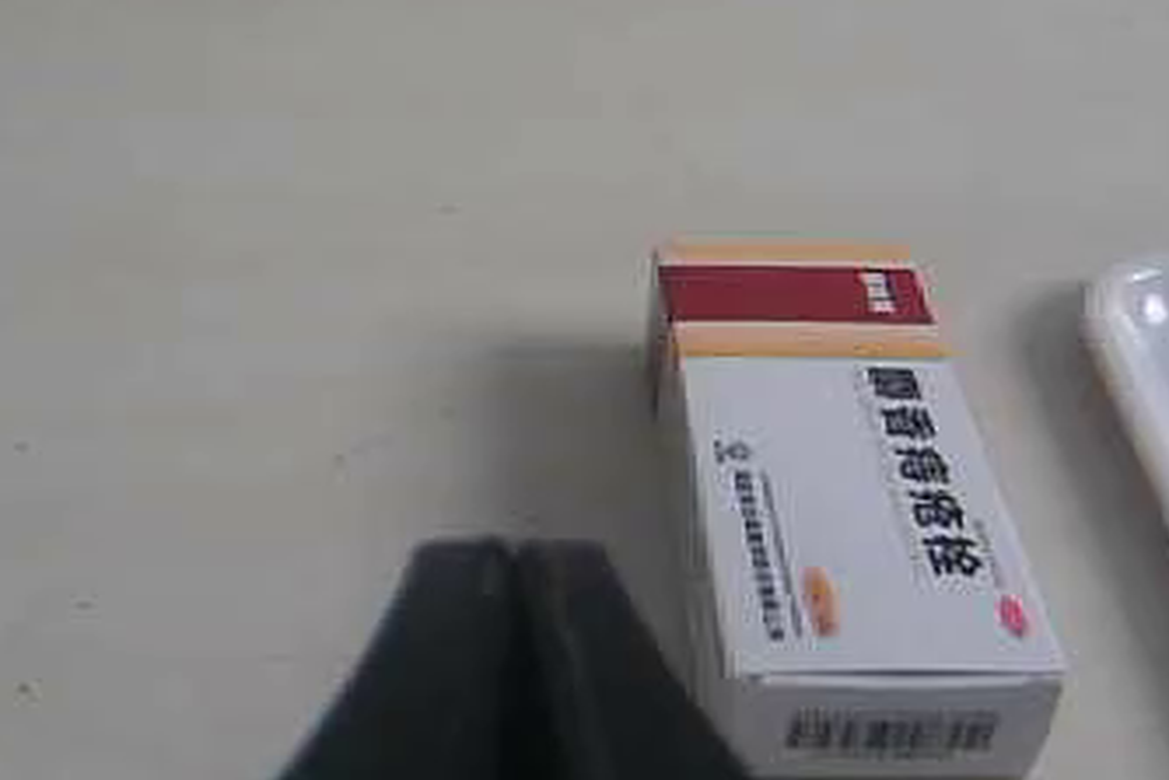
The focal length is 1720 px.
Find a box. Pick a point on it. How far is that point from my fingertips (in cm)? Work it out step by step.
Where the fingertips would meet: at (535, 668), depth ≈ 12.0 cm
Box: at (855, 515), depth ≈ 32.9 cm
Ahead = object depth - fingertip depth = 32.9 - 12.0 = 20.9 cm
Right of the fingertips ≈ 6.4 cm
Down from the fingertips ≈ 2.7 cm
Straight-line distance = √(ahead² + right² + down²) = √(20.9² + 6.4² + 2.7²) = 22.0 cm
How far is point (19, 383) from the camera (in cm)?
40.2
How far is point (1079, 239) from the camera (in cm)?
45.8
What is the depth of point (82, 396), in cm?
39.8
